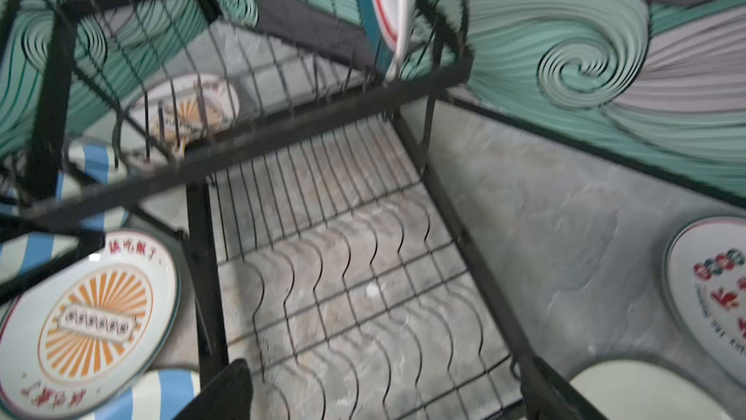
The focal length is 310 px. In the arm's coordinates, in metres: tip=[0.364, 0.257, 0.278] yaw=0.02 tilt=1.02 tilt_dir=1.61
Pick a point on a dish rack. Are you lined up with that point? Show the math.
Dish rack: pixel (379, 361)
Going straight down, the gripper lands at: (388, 392)
Offset right in the picture ≈ -0.009 m
Offset up in the picture ≈ 0.027 m
Picture right, in the arm's axes = (cos(yaw), sin(yaw)) = (cos(0.02), sin(0.02)) = (1.000, 0.020)
Picture up, in the arm's axes = (-sin(yaw), cos(yaw)) = (-0.020, 1.000)
Move = offset right * picture right + offset up * picture up = -0.009 * (1.000, 0.020) + 0.027 * (-0.020, 1.000) = (-0.010, 0.027) m
New position = tip + move = (0.364, 0.257) + (-0.010, 0.027) = (0.354, 0.284) m
Length of the move = sqrt((-0.010)^2 + 0.027^2) = 0.029 m
Lined up (within 0.02 m)? 0.029 >= 0.02, so no
